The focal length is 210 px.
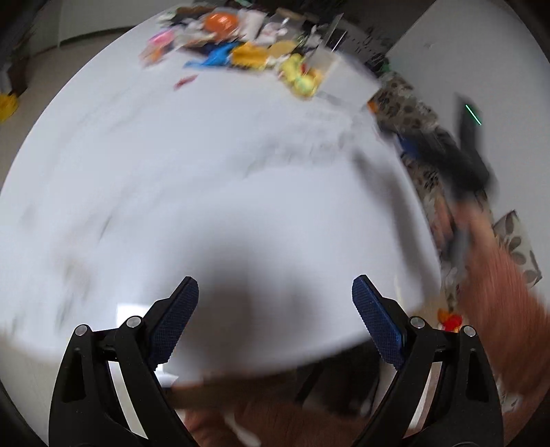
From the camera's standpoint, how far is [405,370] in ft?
0.144

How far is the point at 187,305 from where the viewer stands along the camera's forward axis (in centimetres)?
9.3

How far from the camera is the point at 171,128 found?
0.752 feet

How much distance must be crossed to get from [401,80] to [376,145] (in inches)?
63.95

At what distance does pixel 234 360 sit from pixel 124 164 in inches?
9.05

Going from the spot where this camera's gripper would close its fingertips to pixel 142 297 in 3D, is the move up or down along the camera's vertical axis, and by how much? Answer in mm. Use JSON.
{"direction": "down", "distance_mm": 29}

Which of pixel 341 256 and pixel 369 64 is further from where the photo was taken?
pixel 369 64

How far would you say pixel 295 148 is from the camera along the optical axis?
30.6cm

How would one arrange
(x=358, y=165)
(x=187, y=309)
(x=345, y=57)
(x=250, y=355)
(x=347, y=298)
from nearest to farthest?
(x=187, y=309) → (x=250, y=355) → (x=347, y=298) → (x=358, y=165) → (x=345, y=57)

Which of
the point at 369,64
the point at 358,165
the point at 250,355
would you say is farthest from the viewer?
the point at 369,64

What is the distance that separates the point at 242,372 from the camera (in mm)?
153

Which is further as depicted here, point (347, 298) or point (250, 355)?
point (347, 298)

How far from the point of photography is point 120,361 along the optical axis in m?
0.042

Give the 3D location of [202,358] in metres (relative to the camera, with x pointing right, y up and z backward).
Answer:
(-0.064, -0.116, -0.145)

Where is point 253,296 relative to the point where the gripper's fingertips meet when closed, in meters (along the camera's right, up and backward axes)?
(-0.022, -0.034, -0.059)

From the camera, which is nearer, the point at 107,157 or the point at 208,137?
the point at 107,157

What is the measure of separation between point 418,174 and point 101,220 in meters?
1.617

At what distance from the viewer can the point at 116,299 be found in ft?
0.438

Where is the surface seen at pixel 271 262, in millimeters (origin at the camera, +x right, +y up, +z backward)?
(-6, -40, -212)

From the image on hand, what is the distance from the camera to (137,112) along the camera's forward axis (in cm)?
21.6

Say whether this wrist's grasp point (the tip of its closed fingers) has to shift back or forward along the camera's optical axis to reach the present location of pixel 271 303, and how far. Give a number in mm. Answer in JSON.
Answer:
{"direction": "forward", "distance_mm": 63}

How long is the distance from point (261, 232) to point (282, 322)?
9.5 cm

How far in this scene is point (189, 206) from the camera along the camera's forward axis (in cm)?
20.0

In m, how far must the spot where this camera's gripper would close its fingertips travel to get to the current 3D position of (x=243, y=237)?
0.089

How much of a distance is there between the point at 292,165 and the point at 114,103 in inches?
11.45

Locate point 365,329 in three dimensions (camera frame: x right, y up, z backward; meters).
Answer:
(0.110, -0.133, -0.223)

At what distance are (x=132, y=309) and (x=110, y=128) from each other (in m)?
0.224
